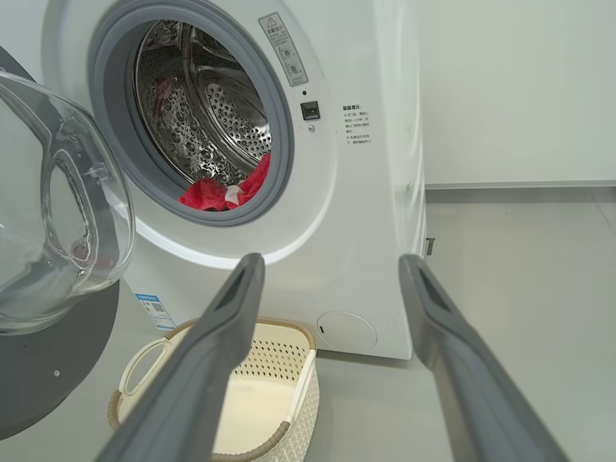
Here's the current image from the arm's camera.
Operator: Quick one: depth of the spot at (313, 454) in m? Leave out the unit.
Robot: 0.505
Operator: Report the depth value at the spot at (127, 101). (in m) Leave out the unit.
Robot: 0.572
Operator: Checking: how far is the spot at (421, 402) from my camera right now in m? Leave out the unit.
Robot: 0.542
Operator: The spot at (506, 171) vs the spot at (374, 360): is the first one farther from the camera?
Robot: yep
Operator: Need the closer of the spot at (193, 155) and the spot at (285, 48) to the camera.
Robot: spot at (285, 48)
